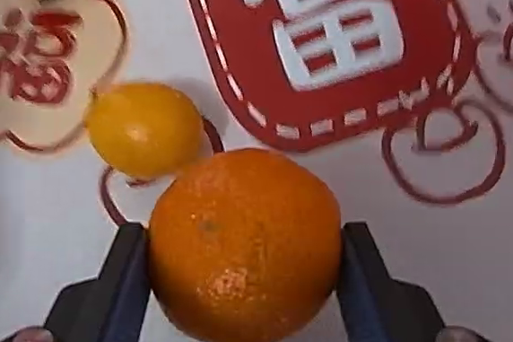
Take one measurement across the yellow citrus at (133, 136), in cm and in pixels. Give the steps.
Actual size ≈ 3.3 cm
Opposite edges: (100, 157), (191, 100)
Size in pixels = √((191 − 100)² + (157 − 100)²) = 107 px
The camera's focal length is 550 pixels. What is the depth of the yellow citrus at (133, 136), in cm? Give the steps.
Depth = focal length × actual size ÷ size in pixels = 550 × 3.3 ÷ 107 = 17.0 cm
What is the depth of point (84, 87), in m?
0.200
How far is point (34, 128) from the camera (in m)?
0.197
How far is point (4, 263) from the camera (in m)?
0.177
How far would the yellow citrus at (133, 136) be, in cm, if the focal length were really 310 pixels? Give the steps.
Depth = focal length × actual size ÷ size in pixels = 310 × 3.3 ÷ 107 = 9.6 cm
